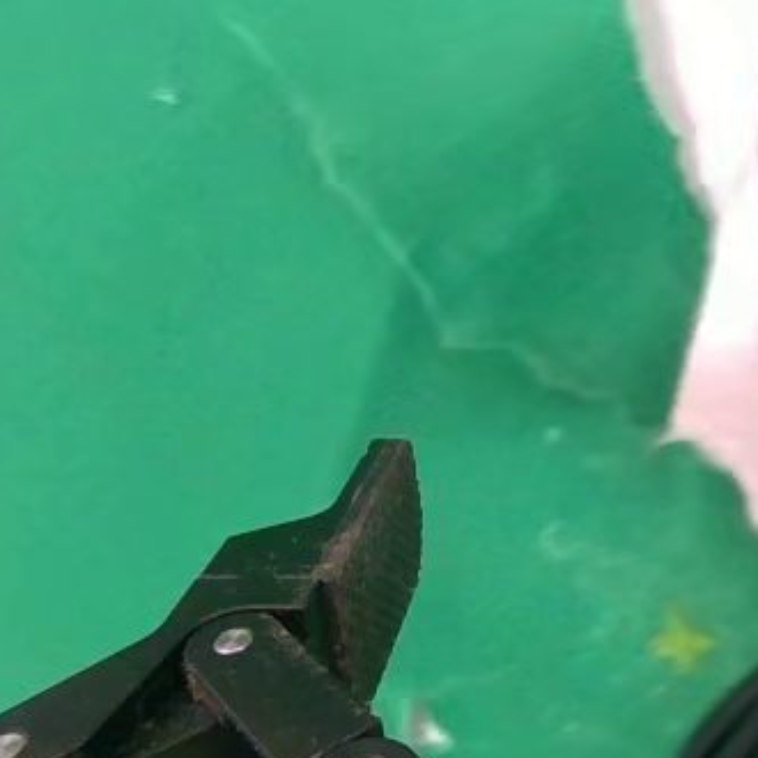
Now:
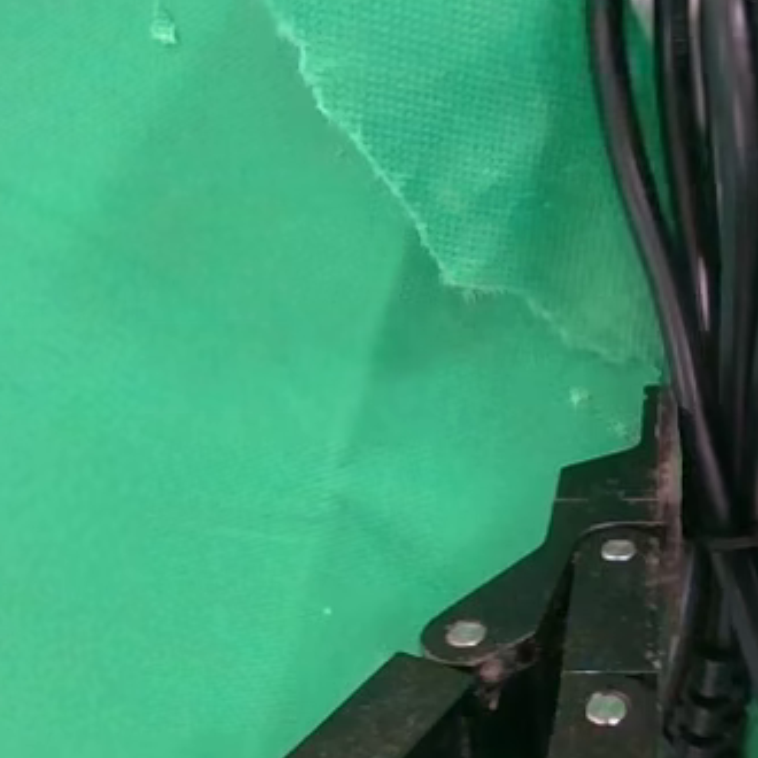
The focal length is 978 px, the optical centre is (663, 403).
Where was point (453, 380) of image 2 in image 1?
[436, 415]
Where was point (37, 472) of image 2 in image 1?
[35, 501]
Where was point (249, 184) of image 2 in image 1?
[246, 234]
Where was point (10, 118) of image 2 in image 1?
[17, 170]
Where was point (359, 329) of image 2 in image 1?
[348, 368]
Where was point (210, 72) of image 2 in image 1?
[210, 131]
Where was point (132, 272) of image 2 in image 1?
[132, 314]
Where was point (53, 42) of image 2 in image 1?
[61, 101]
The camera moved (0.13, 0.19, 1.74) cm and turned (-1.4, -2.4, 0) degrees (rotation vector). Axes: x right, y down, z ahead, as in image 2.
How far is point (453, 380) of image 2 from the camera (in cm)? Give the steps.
Same point in image 1: (436, 415)
Lens distortion: small
With the camera's turn undone = (436, 415) rotated by (1.4, 2.4, 0) degrees = (479, 391)
Disparity in x = 479 - 453 = 26 px
Pixels from centre = 479 - 663 = -184 px
Depth = (focal length · move right - pixels from centre · move ahead) / disparity = (978 · 0.13 - (-184) · 1.74) / 26 = (127.14 - (-320.16)) / 26 = 447.3 / 26 = 17.2 cm
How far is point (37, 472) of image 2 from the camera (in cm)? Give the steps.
Same point in image 1: (35, 501)
Lens distortion: too large to triangulate
Depth by eye ≈ 20.4 cm
